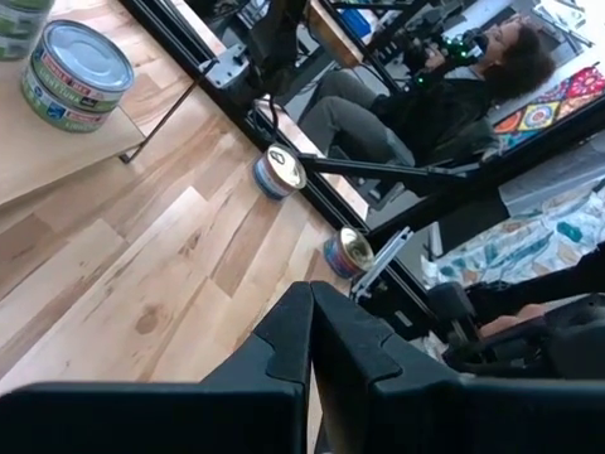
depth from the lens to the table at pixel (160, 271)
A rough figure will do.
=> 44 cm.
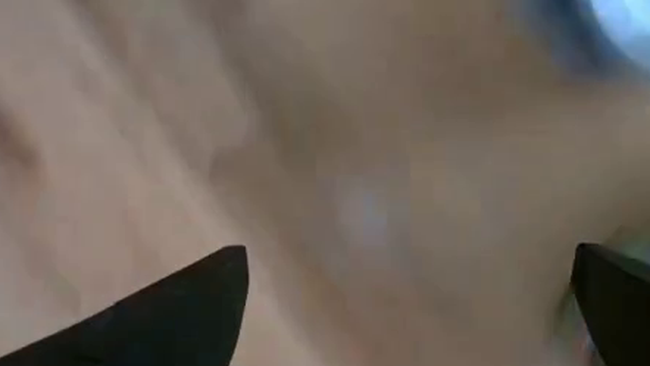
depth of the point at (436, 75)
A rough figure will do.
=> 18 cm.
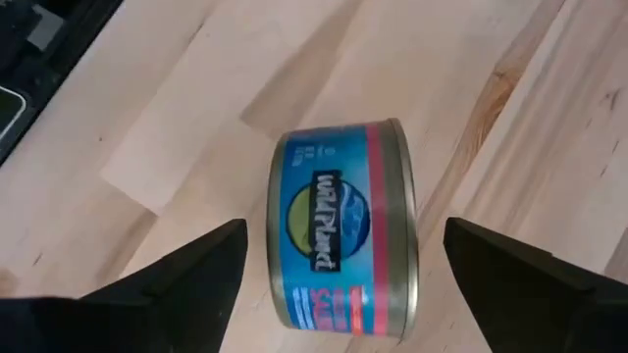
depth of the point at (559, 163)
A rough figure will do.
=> 18 cm.
